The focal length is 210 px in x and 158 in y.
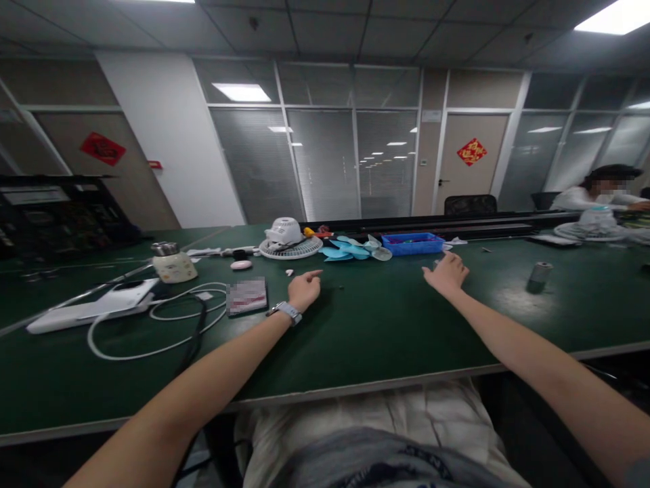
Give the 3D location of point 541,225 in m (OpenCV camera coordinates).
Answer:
(1.071, -0.125, 0.882)

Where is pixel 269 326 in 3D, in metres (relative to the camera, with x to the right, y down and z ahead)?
(-0.080, 0.163, 0.333)

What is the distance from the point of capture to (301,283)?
45.8cm

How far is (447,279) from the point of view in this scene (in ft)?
1.317

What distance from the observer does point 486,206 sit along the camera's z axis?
1.463 meters

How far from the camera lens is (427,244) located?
2.200ft

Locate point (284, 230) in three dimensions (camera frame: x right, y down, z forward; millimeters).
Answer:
(-124, -55, 719)

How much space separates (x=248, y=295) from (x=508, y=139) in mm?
4023

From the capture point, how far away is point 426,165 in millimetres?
2898

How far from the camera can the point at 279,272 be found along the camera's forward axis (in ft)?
2.236

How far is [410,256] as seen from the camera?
2.212ft

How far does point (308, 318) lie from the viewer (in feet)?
1.338

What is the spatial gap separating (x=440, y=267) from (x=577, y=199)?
1979 millimetres

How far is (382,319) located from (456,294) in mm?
155

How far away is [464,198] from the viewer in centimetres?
142.0
